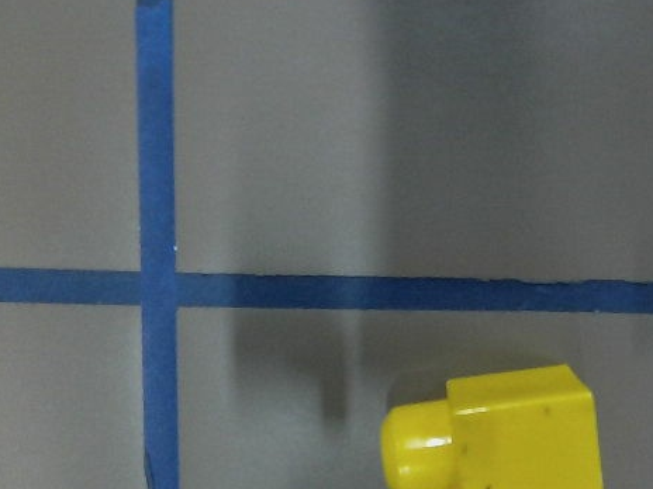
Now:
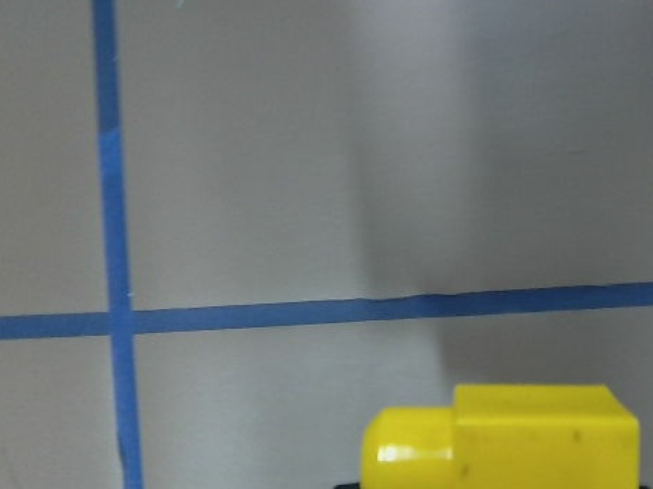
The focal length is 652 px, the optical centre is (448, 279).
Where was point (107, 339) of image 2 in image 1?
[137, 311]
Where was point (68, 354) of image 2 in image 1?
[76, 331]
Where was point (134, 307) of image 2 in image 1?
[178, 267]
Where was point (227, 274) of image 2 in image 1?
[319, 229]
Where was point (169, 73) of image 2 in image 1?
out of view
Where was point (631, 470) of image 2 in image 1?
moved
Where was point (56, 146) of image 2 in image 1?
[71, 20]
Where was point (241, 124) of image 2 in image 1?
[355, 9]
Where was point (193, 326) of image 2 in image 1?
[265, 300]
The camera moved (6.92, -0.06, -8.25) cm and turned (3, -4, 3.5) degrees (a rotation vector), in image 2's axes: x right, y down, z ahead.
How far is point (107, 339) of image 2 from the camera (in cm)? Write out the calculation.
Same point in image 1: (137, 311)
Lens distortion: small
Corrected for the turn = (137, 311) rotated by (-3, 4, -3.5) degrees = (193, 361)
Disparity in x = 193 - 107 = 86 px
Pixels from centre = 193 - 448 = -255 px
Depth = (focal length * move right - pixels from centre * move ahead) / disparity = (652 * 6.92 - (-255) * (-8.25)) / 86 = (4511.84 - 2103.75) / 86 = 2408.09 / 86 = 28.0 cm
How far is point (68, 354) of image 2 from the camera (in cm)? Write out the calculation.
Same point in image 1: (76, 331)
Lens distortion: small
Corrected for the turn = (76, 331) rotated by (-3, 4, -3.5) degrees = (137, 384)
Disparity in x = 137 - 68 = 69 px
Pixels from centre = 137 - 448 = -311 px
Depth = (focal length * move right - pixels from centre * move ahead) / disparity = (652 * 6.92 - (-311) * (-8.25)) / 69 = (4511.84 - 2565.75) / 69 = 1946.09 / 69 = 28.2 cm
